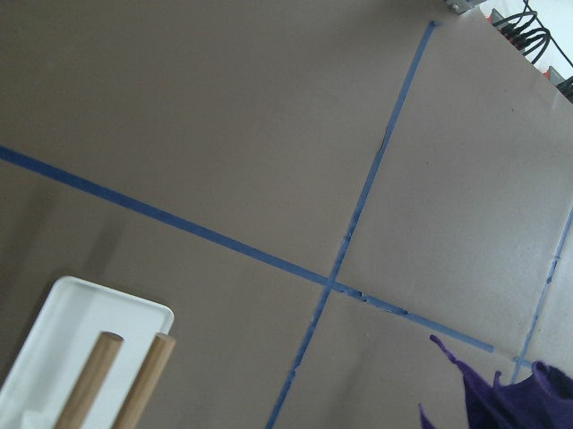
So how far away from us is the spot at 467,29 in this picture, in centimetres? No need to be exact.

about 54 centimetres

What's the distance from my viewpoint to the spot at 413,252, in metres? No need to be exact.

about 0.53 metres

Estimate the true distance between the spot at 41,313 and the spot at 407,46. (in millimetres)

about 475 millimetres

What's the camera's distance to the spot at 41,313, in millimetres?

about 351 millimetres

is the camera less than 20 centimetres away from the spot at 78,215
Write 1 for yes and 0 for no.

0

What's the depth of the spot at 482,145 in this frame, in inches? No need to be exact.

about 22 inches

